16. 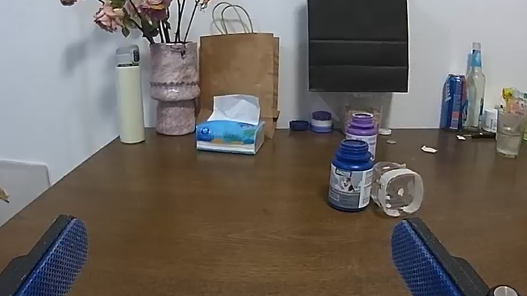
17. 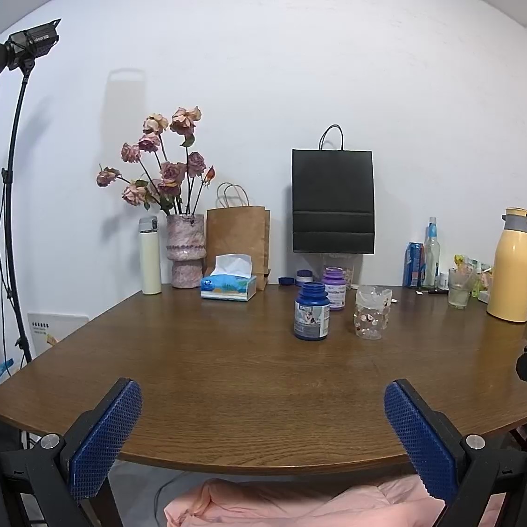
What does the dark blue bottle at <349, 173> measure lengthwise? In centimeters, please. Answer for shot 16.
around 10.7 centimeters
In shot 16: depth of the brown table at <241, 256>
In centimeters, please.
39.5 centimeters from the camera.
